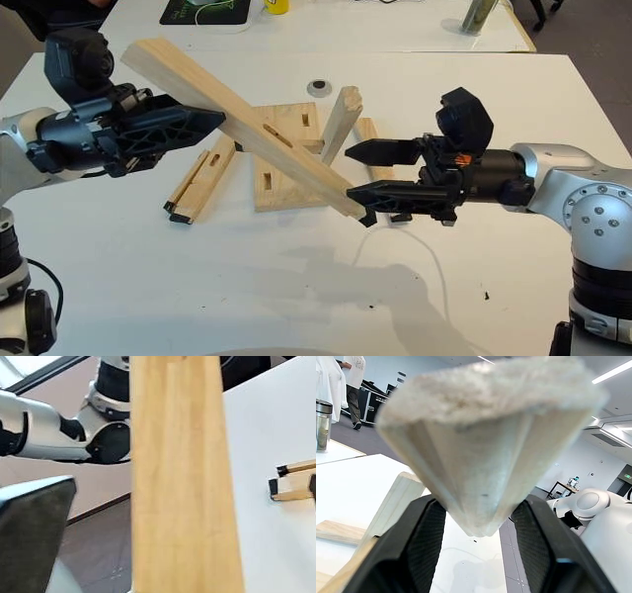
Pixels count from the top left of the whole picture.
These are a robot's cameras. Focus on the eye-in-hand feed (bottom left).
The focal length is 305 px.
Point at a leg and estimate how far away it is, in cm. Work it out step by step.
Location: (183, 470)
Endpoints: (132, 459), (228, 457)
Span in the image = √((228 - 132)² + (459 - 457)²) = 96 px
Actual span ≈ 2.9 cm
Depth = focal length × actual span / span in the image = 305 × 2.9 / 96 = 9.2 cm
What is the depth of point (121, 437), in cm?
43.2
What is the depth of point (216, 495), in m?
0.087
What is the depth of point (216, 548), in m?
0.082
